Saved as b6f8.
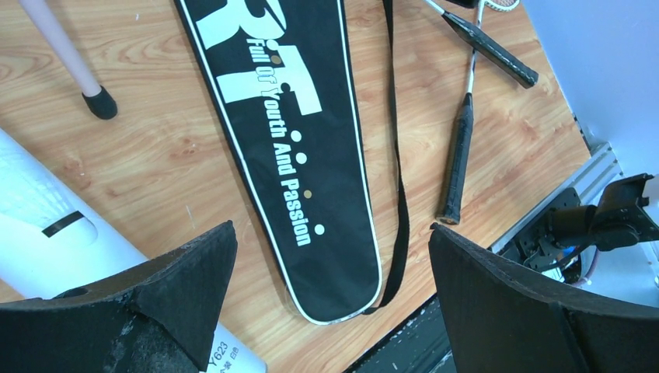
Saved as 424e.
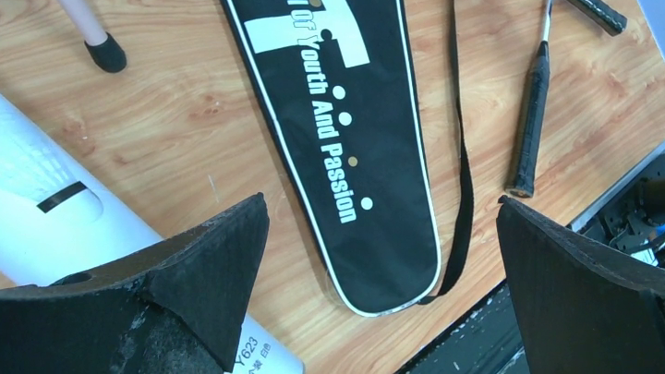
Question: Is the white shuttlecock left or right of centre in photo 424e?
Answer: Left

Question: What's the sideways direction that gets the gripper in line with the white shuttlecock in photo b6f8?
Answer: Left

